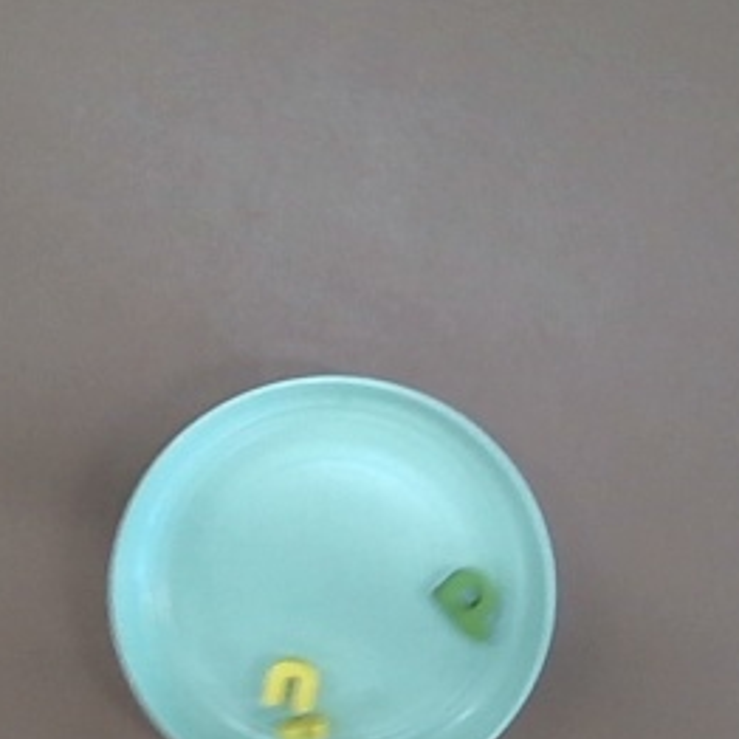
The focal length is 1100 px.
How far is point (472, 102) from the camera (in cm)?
47.2
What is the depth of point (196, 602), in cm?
50.7
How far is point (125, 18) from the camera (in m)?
0.47
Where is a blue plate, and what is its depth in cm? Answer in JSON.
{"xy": [300, 526], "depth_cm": 50.2}
